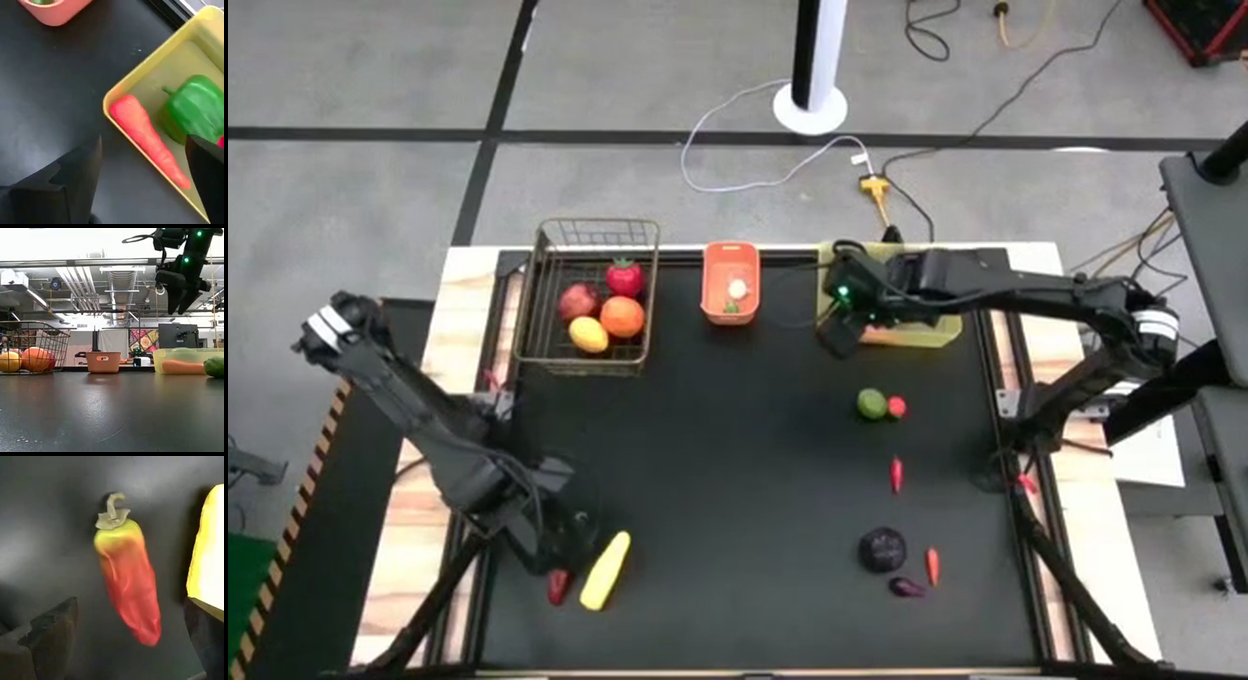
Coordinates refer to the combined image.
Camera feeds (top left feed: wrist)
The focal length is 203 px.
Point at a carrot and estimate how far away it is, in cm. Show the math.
Pixel: (146, 137)
Opposite edges: (117, 99), (190, 187)
Size in the image = sqrt((190 - 117)^2 + (187 - 99)^2) = 114 px
Actual size: about 13.5 cm
Distance = focal length * actual size / size in the image = 203 * 13.5 / 114 = 24.0 cm
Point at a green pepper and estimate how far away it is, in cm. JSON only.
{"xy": [199, 112], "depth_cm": 21.3}
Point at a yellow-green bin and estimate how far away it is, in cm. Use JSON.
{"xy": [215, 19], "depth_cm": 24.5}
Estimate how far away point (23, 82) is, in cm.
25.4
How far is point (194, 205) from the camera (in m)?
0.260
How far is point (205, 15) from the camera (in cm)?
24.1
